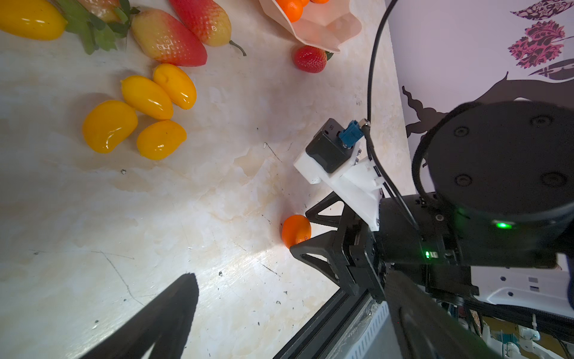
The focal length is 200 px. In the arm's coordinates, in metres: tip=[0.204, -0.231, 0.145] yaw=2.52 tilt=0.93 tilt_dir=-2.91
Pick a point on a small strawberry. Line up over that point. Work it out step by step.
Small strawberry: pixel (309, 59)
Going straight down, the gripper lands at: (198, 248)
Gap right in the picture ≈ 0.129 m
Gap up in the picture ≈ 0.239 m
Picture right, in the arm's axes = (cos(yaw), sin(yaw)) = (cos(2.52), sin(2.52)) = (-0.813, 0.582)
Picture up, in the arm's axes = (-sin(yaw), cos(yaw)) = (-0.582, -0.813)
Move = gap right · picture right + gap up · picture up = 0.129 · (-0.813, 0.582) + 0.239 · (-0.582, -0.813) = (-0.244, -0.119) m
New position = tip + move = (0.204, -0.231) + (-0.244, -0.119) = (-0.040, -0.350) m
Length of the move = √((-0.244)² + (-0.119)²) = 0.271 m
Lined up before the move (within 0.02 m)? 0.271 ≥ 0.02, so no
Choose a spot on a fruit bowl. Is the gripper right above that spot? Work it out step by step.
Fruit bowl: pixel (327, 25)
Going straight down, the gripper lands at: (198, 248)
Gap right in the picture ≈ 0.158 m
Gap up in the picture ≈ 0.300 m
Picture right, in the arm's axes = (cos(yaw), sin(yaw)) = (cos(2.52), sin(2.52)) = (-0.813, 0.582)
Picture up, in the arm's axes = (-sin(yaw), cos(yaw)) = (-0.582, -0.813)
Move = gap right · picture right + gap up · picture up = 0.158 · (-0.813, 0.582) + 0.300 · (-0.582, -0.813) = (-0.303, -0.152) m
New position = tip + move = (0.204, -0.231) + (-0.303, -0.152) = (-0.099, -0.383) m
Length of the move = √((-0.303)² + (-0.152)²) = 0.339 m
Lined up (within 0.02 m)? 0.339 ≥ 0.02, so no
